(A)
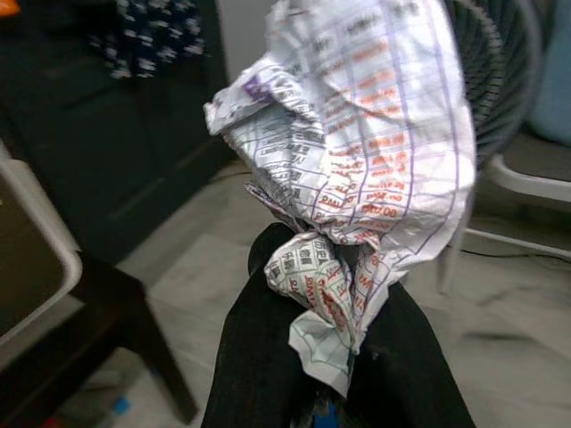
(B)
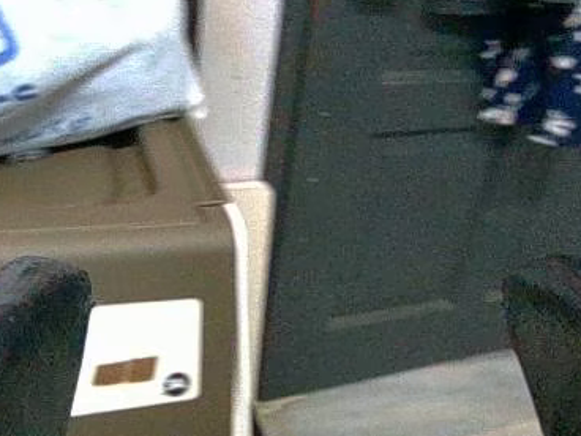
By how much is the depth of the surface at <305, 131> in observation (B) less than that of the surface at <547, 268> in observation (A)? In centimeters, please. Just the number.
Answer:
17.4
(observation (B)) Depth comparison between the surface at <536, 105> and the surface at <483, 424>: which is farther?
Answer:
surface at <483, 424>
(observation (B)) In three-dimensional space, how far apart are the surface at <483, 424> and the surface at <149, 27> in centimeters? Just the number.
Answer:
99.0
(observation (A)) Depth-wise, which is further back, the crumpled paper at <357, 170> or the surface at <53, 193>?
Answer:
surface at <53, 193>
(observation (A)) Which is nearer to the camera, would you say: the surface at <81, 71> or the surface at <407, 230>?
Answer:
surface at <407, 230>
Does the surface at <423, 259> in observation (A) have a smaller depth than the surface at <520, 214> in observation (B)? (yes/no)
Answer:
Yes.
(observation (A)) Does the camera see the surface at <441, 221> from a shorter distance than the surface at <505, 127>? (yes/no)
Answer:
Yes.
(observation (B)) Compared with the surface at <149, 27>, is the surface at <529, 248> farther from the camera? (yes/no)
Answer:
Yes.
